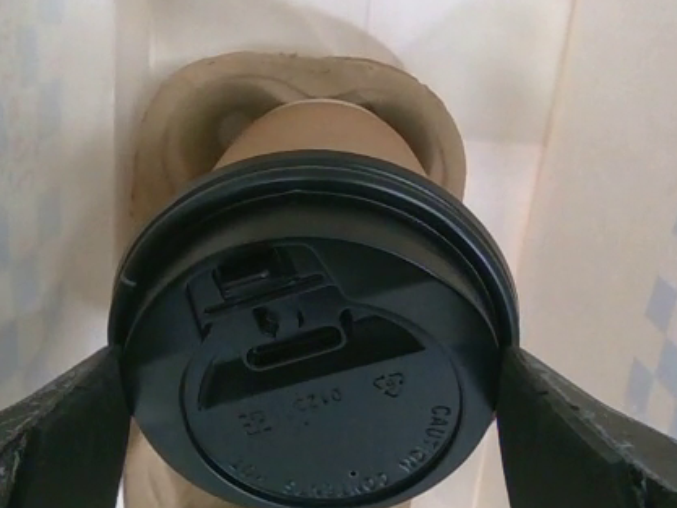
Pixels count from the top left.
How far away from the viewer does point 494,367 sit in m? Reply in plain English. -> It's about 0.136 m away.
In three-dimensional space, how far apart are point 153,390 and point 284,380 in m? Reply in plain English. -> Around 0.026 m, point to point.
the depth at point 153,390 in m? Reply in plain English. -> About 0.137 m.
Which is nearest the camera out of point 487,387 and point 573,364? Reply in plain English. -> Looks like point 487,387.
What distance is point 237,284 from the camera at in m? Reply in plain English. -> It's about 0.129 m away.
